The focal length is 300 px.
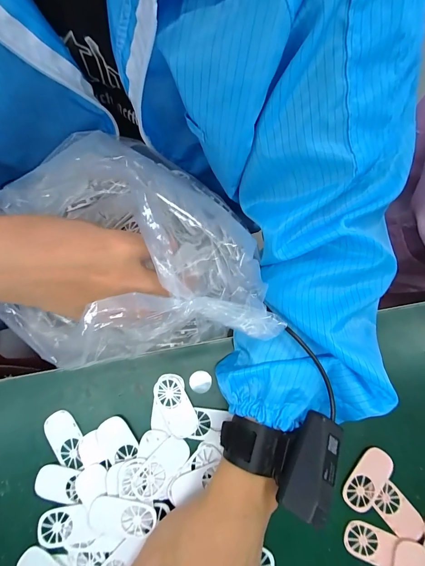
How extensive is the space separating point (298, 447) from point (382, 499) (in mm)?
137

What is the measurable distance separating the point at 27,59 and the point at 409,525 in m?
0.488

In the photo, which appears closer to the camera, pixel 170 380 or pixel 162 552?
pixel 162 552

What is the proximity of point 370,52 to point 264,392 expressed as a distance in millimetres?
243

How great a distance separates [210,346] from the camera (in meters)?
0.306

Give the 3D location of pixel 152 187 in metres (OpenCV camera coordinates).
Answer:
(-0.060, -0.096, 0.295)

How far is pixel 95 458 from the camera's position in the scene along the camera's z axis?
278 mm

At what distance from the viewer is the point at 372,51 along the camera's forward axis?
0.179 meters

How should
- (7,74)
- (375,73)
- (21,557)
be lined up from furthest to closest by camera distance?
(21,557), (7,74), (375,73)

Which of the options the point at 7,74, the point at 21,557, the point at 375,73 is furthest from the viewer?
the point at 21,557

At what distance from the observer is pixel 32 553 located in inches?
10.32

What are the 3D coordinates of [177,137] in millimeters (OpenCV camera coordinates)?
(-35, -146, 295)

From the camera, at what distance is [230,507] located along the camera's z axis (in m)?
0.225

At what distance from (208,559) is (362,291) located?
9.51 inches

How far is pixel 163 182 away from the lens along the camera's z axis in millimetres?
296

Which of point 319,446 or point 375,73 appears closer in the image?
point 375,73

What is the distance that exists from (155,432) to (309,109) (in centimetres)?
30.0

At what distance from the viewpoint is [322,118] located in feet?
0.662

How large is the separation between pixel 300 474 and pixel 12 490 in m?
0.265

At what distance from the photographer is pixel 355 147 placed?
8.29 inches

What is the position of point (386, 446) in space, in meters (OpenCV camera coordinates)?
(0.168, 0.159, 0.286)

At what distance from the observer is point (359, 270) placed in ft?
0.805

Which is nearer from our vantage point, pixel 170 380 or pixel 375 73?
pixel 375 73
